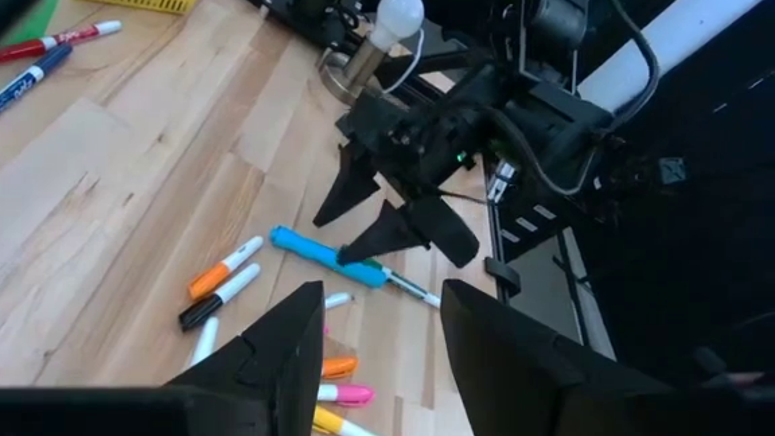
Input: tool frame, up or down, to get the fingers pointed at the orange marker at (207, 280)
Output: down
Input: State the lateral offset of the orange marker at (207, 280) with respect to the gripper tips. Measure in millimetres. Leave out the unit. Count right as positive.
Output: -119
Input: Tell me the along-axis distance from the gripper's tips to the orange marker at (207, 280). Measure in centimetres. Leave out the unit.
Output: 20.6
